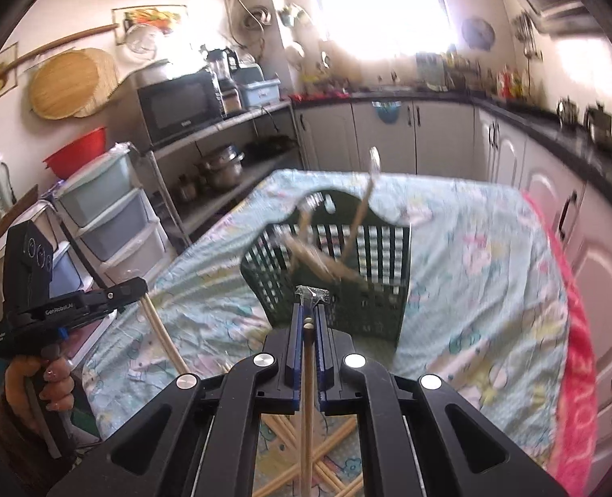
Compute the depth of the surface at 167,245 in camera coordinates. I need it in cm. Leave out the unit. 96.9
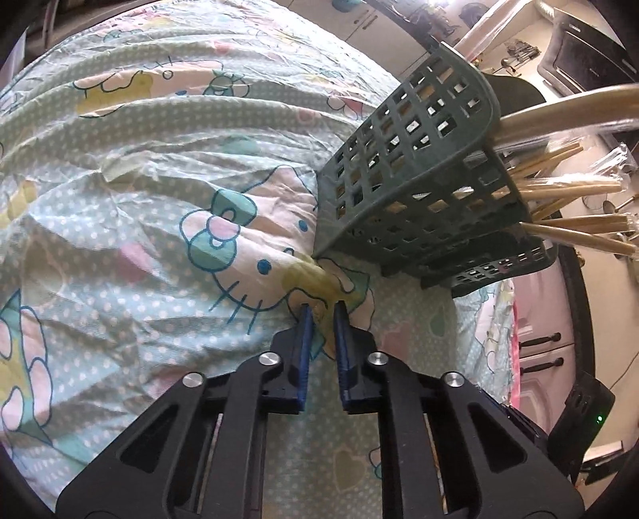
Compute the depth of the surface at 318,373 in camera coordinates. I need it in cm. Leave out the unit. 11.2
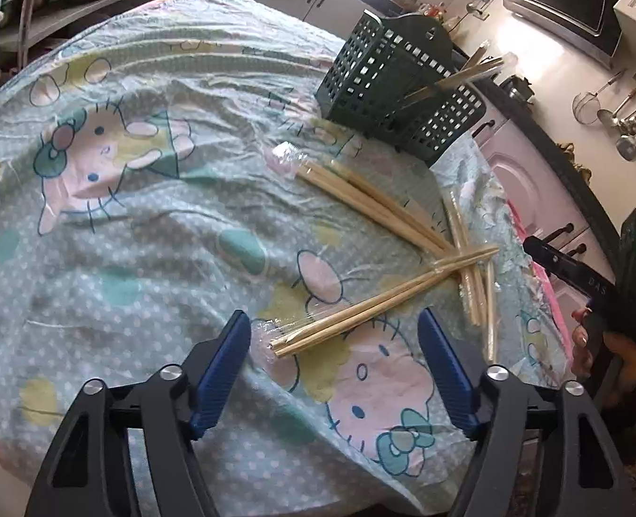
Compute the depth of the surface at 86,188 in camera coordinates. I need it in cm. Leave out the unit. 11.8
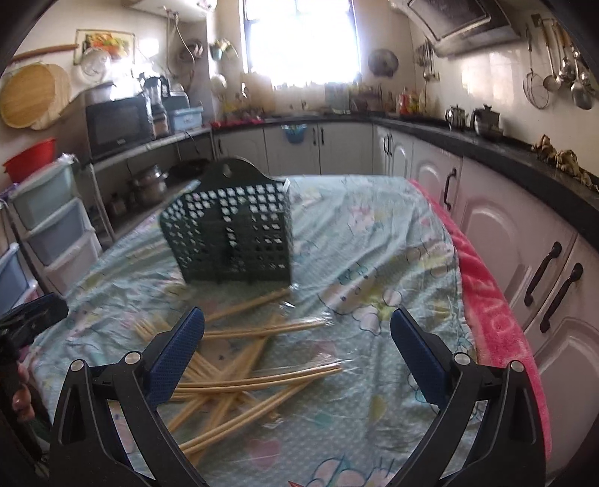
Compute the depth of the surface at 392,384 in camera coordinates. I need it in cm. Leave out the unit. 17.2
